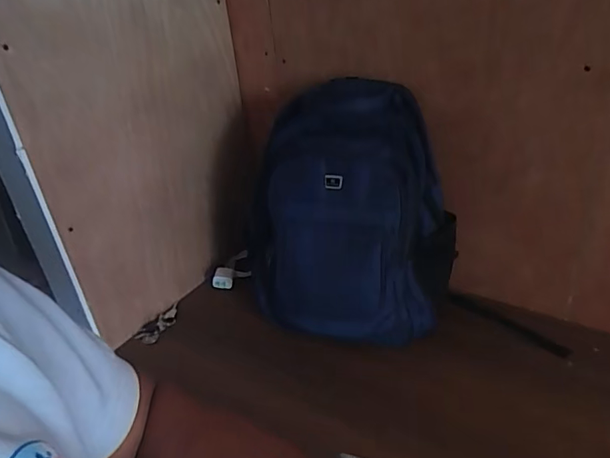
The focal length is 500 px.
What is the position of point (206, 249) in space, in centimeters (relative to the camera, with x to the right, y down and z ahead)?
(-21.9, 4.5, 110.6)

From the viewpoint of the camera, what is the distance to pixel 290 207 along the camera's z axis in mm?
875

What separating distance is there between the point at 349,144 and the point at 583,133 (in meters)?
0.361

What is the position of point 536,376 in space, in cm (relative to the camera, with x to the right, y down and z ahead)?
(37.2, 23.7, 80.2)

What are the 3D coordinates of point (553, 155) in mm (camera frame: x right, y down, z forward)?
(411, -122, 824)

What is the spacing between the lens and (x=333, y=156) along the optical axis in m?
0.851

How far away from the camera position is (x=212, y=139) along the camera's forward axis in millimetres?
1038

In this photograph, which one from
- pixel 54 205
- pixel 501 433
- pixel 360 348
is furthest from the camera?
pixel 360 348

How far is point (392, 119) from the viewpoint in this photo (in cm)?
78.7

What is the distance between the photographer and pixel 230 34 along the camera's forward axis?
3.577 ft

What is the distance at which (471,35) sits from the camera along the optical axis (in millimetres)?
878

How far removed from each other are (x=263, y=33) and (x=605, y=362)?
88.5 cm

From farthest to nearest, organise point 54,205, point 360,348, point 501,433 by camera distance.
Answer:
1. point 360,348
2. point 54,205
3. point 501,433

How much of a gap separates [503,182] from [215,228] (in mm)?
610

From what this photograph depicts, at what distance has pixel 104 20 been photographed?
32.31 inches

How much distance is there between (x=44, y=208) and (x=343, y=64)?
680 mm

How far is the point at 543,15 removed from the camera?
697 millimetres

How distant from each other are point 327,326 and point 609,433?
1.452 ft

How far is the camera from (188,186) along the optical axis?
1.003 meters

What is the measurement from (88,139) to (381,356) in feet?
2.019

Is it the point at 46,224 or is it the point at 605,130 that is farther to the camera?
the point at 46,224

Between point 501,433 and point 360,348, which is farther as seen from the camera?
point 360,348

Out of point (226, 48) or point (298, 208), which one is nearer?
point (298, 208)
